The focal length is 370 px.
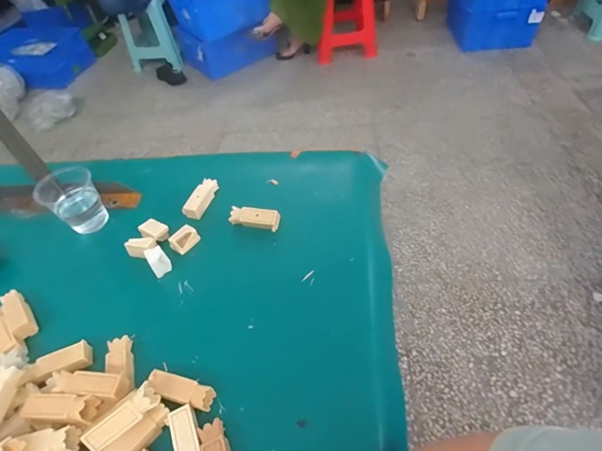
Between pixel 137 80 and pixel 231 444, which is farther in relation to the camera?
pixel 137 80

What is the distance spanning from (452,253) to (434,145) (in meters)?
0.61

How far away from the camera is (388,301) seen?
424 millimetres

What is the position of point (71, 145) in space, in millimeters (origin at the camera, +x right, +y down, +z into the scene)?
(-1098, -381, 1790)

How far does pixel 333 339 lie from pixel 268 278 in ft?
0.34

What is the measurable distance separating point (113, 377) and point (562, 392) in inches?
43.81

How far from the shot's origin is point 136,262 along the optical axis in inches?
19.29

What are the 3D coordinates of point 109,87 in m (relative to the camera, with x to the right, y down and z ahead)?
(-1.135, -0.818, 2.222)

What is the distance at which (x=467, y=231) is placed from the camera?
4.402ft

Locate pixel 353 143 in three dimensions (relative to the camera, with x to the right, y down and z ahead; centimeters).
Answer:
(24.5, -38.7, 176.2)

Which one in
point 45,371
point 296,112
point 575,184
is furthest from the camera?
point 296,112

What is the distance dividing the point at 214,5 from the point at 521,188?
1743 mm

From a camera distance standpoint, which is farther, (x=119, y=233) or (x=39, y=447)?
(x=119, y=233)

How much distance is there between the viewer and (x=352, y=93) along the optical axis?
197.8 cm

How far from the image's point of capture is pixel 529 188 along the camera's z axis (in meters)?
1.43

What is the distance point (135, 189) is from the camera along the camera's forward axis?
55.9 centimetres

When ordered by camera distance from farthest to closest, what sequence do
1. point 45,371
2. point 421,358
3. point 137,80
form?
point 137,80, point 421,358, point 45,371

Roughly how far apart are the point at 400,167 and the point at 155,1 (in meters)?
1.72

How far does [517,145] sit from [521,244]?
55.1 centimetres

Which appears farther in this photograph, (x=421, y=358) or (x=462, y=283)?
(x=462, y=283)

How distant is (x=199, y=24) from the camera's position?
6.679 feet

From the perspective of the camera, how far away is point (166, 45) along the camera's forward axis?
230.2 centimetres

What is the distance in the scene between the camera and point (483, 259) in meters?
1.27
